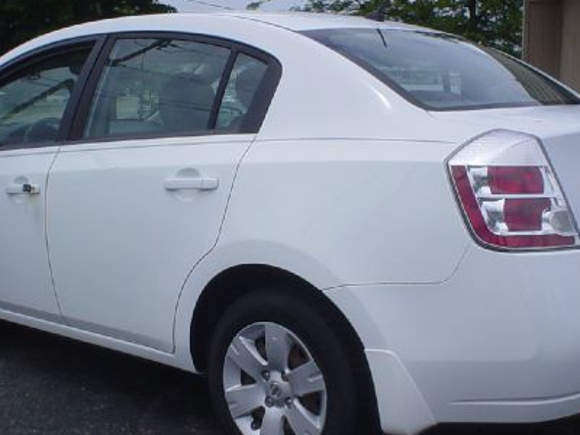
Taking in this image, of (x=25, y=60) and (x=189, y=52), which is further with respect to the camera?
(x=25, y=60)

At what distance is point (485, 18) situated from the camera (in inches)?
898

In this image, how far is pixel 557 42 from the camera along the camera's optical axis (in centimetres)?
1959

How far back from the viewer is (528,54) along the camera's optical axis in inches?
765

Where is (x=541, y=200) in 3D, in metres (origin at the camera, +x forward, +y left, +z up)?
(2.78, -0.73, 0.05)

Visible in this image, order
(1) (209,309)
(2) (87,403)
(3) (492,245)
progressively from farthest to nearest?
(2) (87,403)
(1) (209,309)
(3) (492,245)

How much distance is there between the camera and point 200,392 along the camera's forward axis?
4267 mm

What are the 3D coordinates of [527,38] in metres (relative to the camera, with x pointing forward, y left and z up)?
(19.13, -4.70, 3.55)

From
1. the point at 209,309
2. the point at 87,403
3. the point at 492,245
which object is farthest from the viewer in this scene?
the point at 87,403

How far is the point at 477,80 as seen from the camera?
3.60 m

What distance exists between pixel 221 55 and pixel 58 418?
1630 mm

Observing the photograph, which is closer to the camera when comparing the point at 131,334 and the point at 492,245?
the point at 492,245

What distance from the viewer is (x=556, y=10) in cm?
1934

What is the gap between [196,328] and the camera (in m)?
3.49

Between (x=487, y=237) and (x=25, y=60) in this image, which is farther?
(x=25, y=60)

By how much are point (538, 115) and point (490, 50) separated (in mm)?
1041

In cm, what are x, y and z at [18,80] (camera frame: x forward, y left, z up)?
(442, 126, 63)

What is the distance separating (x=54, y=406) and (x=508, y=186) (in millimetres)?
2274

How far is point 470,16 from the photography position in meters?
22.7

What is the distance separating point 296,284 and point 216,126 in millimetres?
714

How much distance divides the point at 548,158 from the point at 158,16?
1835 millimetres

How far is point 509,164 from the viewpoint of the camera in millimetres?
2784

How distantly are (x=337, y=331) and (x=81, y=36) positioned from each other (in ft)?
6.29
